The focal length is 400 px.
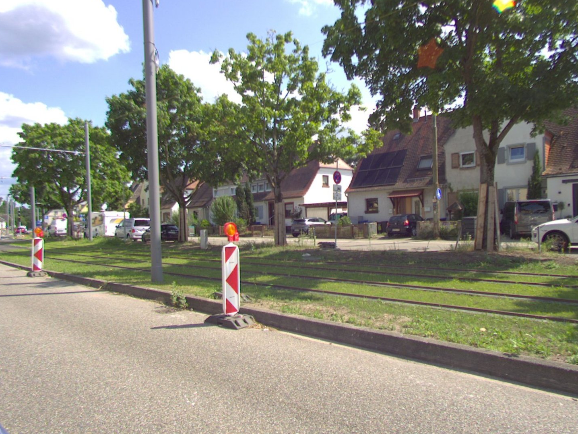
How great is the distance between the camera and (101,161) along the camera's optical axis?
42.7m

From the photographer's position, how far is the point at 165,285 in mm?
9931

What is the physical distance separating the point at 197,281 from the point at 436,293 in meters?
6.48

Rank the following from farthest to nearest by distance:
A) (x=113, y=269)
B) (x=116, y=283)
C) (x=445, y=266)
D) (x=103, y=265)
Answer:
(x=103, y=265) → (x=113, y=269) → (x=445, y=266) → (x=116, y=283)

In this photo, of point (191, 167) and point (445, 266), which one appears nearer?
point (445, 266)

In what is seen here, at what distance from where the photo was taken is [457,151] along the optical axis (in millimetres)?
27481

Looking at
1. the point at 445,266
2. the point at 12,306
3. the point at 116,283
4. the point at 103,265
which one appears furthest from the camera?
the point at 103,265

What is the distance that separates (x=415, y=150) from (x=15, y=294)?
28.6m

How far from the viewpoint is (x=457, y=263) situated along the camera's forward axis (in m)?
12.1

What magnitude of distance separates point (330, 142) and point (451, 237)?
856cm

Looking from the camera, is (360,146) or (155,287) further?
(360,146)

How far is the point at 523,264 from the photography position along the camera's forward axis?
11.2 m

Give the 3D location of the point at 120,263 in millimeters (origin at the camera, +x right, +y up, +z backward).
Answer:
(-7315, -1968, -17718)

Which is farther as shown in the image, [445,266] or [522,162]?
[522,162]

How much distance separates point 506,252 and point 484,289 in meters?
6.25

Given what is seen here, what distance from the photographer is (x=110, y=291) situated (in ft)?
31.9

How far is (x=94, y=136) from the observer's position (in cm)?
4386

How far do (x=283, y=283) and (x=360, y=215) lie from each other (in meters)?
23.7

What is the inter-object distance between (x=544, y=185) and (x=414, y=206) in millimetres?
8652

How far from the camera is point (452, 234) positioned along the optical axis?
71.8 ft

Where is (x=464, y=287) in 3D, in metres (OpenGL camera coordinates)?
(3.83, -1.48, -8.57)

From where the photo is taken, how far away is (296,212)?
38622 millimetres

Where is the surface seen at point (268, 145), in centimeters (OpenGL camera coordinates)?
(-105, 365, -2126)
